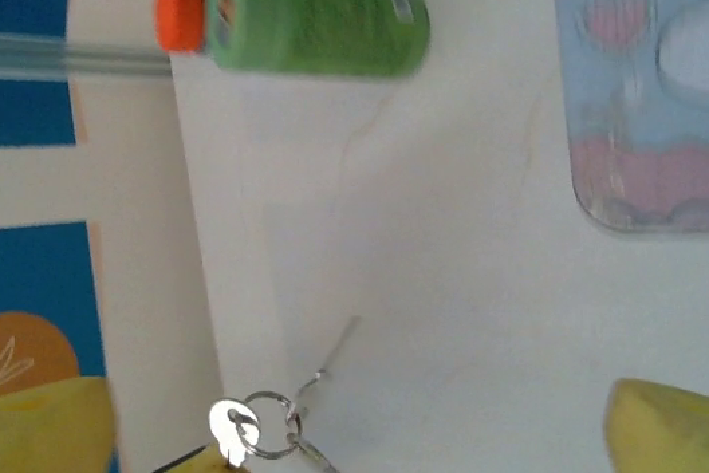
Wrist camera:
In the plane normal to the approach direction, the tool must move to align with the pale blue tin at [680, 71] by 2.6 inches right and 2.0 inches up.
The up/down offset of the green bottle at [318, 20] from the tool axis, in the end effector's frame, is 1.7 inches up.
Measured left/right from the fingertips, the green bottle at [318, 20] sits 0.8 inches left.
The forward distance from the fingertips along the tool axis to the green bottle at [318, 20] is 7.6 inches.
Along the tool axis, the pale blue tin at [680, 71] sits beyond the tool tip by 1.7 inches.
